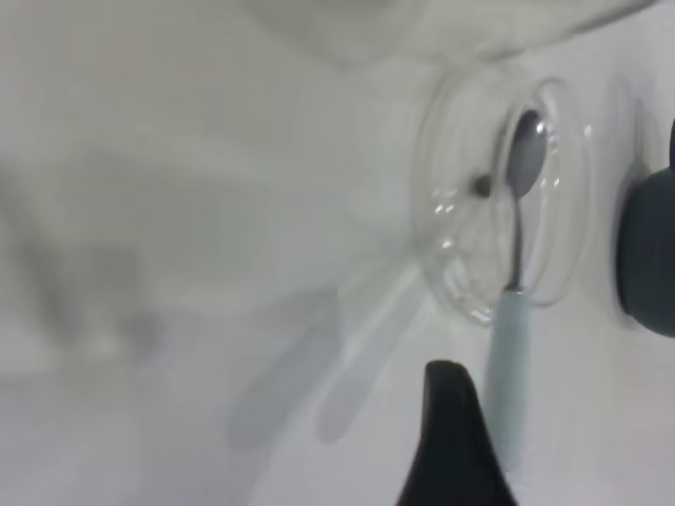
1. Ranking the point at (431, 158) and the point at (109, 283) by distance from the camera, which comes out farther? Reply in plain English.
The point at (431, 158) is deeper.
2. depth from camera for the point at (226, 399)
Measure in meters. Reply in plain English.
Its depth is about 0.153 meters.
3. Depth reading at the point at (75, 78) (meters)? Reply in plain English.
Somewhere near 0.119 meters.
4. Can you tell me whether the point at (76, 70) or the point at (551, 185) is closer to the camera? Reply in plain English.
The point at (76, 70).
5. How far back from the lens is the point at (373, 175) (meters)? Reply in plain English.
It's roughly 0.187 meters from the lens.
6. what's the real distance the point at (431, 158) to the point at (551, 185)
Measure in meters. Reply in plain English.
My estimate is 0.089 meters.
